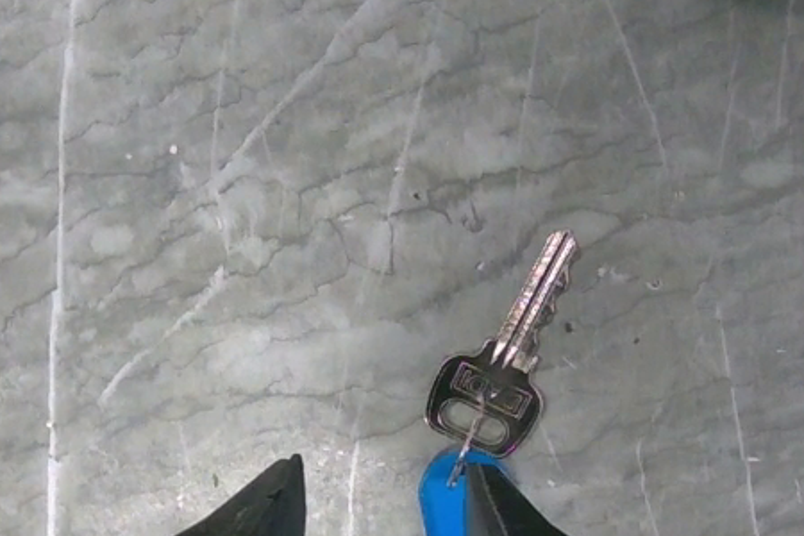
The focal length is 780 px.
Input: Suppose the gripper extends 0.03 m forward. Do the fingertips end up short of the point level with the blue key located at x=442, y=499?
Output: No.
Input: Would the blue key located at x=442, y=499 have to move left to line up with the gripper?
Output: Yes.
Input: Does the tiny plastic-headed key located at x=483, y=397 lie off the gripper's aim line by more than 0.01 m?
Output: Yes.
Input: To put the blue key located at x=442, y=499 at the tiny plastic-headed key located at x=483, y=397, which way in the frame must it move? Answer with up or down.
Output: Up.
